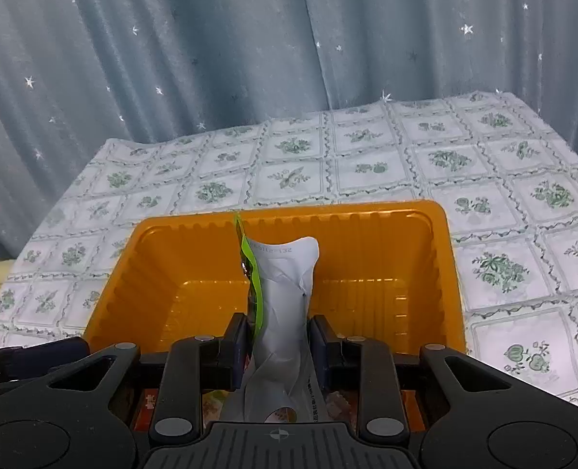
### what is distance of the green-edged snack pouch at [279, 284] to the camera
Maybe 13.5 cm.

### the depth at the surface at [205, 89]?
It's 63.4 cm away.

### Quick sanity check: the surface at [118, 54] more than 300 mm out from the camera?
yes

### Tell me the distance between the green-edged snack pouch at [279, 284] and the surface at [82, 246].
It's about 41.9 cm.

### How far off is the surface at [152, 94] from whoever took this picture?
It's about 61.0 cm away.

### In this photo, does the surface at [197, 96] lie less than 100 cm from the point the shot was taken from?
yes

